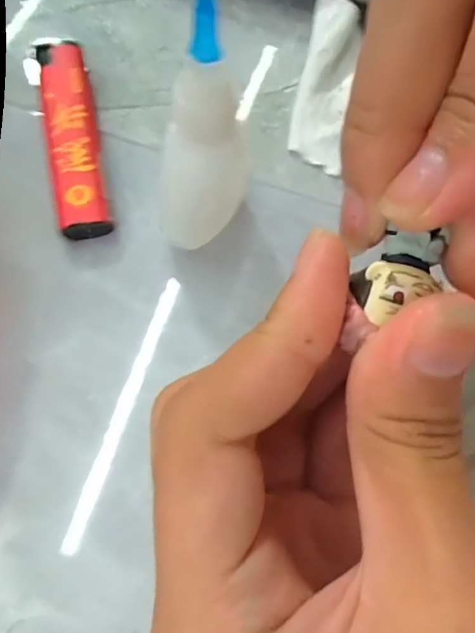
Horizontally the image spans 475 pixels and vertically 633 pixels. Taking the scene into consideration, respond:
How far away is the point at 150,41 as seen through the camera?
20.3 centimetres

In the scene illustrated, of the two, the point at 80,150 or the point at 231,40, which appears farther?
the point at 231,40

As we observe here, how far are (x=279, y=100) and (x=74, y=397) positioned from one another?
0.138 metres

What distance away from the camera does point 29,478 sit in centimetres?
14.6

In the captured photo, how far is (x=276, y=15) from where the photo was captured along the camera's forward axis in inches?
8.46

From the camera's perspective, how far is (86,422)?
152 mm

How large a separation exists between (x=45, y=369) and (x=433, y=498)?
0.121 m

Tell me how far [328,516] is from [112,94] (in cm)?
17.0

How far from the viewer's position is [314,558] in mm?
100

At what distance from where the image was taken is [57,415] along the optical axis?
6.00 inches

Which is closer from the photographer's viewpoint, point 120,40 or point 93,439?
point 93,439

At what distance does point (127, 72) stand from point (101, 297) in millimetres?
96

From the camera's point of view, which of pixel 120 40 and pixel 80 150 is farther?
pixel 120 40

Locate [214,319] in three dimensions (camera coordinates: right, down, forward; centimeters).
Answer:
(-0.8, 0.1, 16.7)

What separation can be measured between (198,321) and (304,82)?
0.106m

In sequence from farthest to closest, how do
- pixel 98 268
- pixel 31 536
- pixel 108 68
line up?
pixel 108 68, pixel 98 268, pixel 31 536

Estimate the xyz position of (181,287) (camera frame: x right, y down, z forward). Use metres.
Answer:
(-0.019, -0.010, 0.167)

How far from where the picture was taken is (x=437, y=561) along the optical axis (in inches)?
2.94

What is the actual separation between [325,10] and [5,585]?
22.8 cm

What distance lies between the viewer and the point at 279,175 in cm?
18.7

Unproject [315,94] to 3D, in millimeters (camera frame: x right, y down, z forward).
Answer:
(30, -86, 194)

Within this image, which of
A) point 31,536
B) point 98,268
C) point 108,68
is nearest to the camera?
point 31,536

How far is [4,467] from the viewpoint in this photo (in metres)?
0.147
